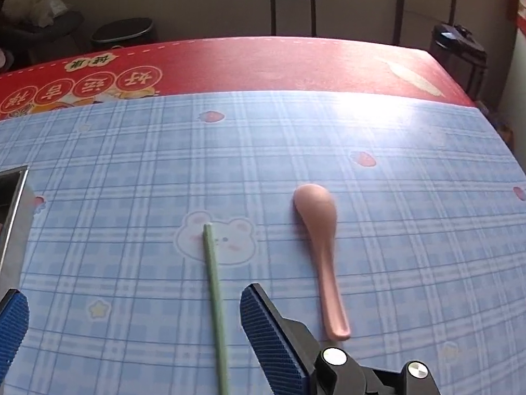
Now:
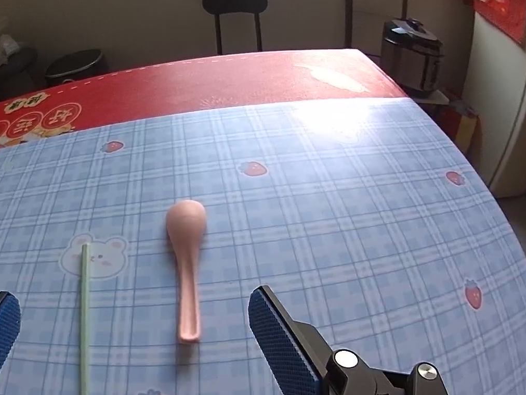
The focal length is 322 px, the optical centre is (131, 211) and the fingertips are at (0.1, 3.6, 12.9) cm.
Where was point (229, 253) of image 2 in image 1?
[359, 244]
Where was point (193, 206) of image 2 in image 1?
[320, 191]
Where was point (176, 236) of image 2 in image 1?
[313, 222]
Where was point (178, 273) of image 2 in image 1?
[316, 263]
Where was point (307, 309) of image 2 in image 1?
[427, 306]
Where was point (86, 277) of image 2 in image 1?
[214, 263]
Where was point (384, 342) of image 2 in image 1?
[480, 340]
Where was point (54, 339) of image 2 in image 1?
[180, 336]
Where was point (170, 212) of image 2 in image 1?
[298, 195]
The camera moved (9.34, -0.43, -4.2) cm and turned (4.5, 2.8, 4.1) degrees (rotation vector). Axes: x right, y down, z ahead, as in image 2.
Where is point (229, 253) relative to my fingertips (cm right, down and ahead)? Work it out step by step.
Match in image 1: (359, 244)
Lens distortion: too large to triangulate
Depth by eye ≈ 26.1 cm
Right of the camera ≈ 8.3 cm
Down from the camera ≈ 3.5 cm
From the fingertips = (right, down, depth) - fingertips = (8.3, 3.5, 26.1) - (0.1, 3.6, 12.9) = (8.2, -0.1, 13.2) cm
Would the fingertips close on that exact spot? no
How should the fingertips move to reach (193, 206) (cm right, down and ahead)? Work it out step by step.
Match in image 1: (320, 191)
Lens distortion: too large to triangulate
Depth by eye ≈ 28.7 cm
Right of the camera = (x - centre x) × depth / focal length = (193 - 131) × 28.7 / 322 = 5.5 cm
Down from the camera = (y - centre y) × depth / focal length = (206 - 211) × 28.7 / 322 = -0.4 cm
From the fingertips = (right, down, depth) - fingertips = (5.5, -0.4, 28.7) - (0.1, 3.6, 12.9) = (5.4, -4.0, 15.8) cm
Would the fingertips close on that exact spot? no
